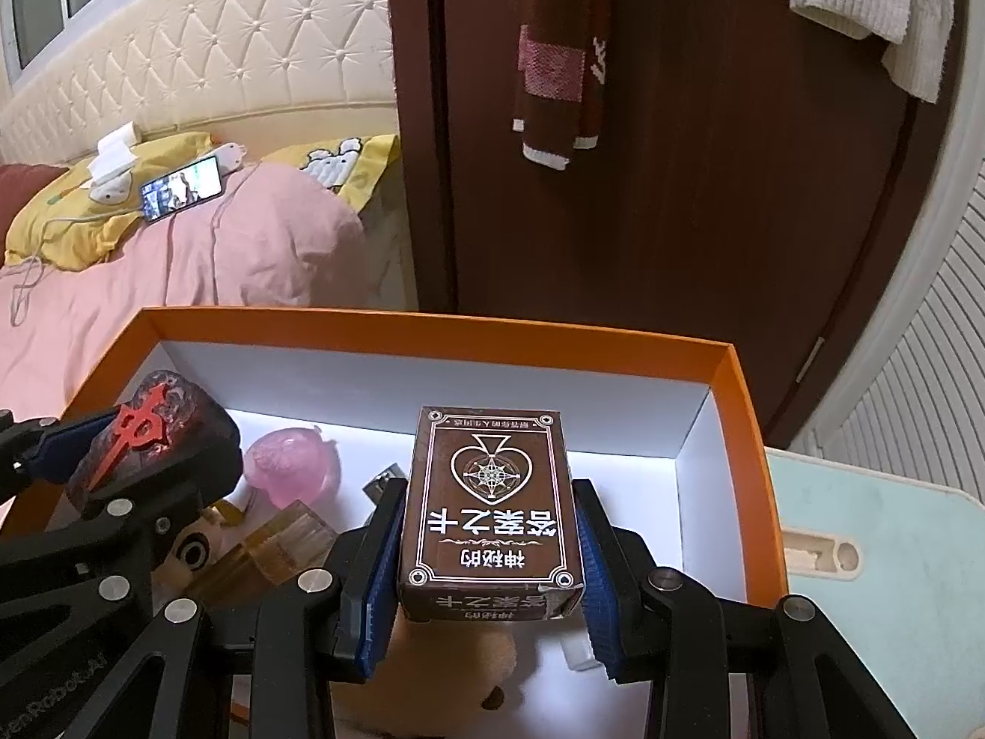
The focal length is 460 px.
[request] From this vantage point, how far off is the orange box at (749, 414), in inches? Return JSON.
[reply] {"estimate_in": 4.6}
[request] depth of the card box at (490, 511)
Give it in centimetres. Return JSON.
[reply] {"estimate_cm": 10.4}
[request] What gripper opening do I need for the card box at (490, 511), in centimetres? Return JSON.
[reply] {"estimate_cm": 3.9}
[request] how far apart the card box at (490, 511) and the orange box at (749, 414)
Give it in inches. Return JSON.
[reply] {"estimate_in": 3.0}
